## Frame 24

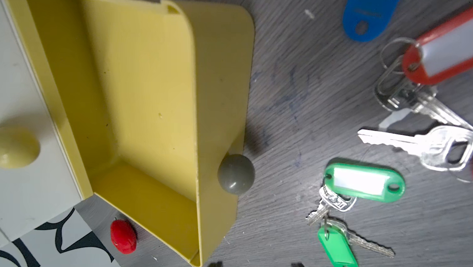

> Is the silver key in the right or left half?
right
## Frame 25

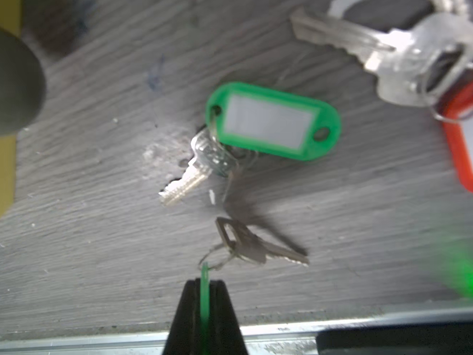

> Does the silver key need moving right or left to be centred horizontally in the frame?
left
